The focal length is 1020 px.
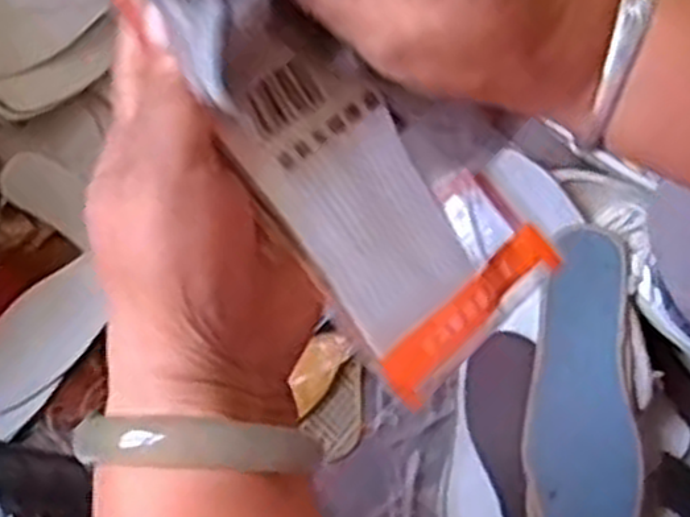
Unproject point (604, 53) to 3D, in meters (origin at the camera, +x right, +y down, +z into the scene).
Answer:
(0.076, -0.060, 0.300)

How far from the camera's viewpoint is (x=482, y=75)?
29.3cm

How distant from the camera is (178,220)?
28.3cm

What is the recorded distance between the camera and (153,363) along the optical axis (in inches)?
11.44

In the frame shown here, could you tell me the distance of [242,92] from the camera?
31.7 cm

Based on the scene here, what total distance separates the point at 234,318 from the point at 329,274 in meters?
0.038

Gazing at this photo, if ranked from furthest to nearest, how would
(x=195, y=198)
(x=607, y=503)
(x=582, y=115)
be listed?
(x=607, y=503) → (x=582, y=115) → (x=195, y=198)

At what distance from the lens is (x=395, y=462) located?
0.804 metres

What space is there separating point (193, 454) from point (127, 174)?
8.1cm

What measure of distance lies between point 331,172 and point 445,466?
0.519m

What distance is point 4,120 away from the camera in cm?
79.5

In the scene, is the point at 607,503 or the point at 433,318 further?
the point at 607,503

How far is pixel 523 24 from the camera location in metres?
0.283

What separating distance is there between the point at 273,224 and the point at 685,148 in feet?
0.422

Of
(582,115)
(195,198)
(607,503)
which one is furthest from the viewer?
(607,503)

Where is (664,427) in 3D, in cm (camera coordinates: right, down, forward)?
(24.5, 13.0, 78.3)

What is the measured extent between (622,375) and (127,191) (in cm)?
55.6

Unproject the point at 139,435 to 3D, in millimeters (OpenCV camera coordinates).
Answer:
(-59, 51, 293)

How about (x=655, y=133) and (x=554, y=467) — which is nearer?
(x=655, y=133)

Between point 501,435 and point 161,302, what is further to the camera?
point 501,435

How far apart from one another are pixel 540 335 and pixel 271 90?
0.506m

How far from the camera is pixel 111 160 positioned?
29.7 cm

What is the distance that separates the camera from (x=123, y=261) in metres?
0.287
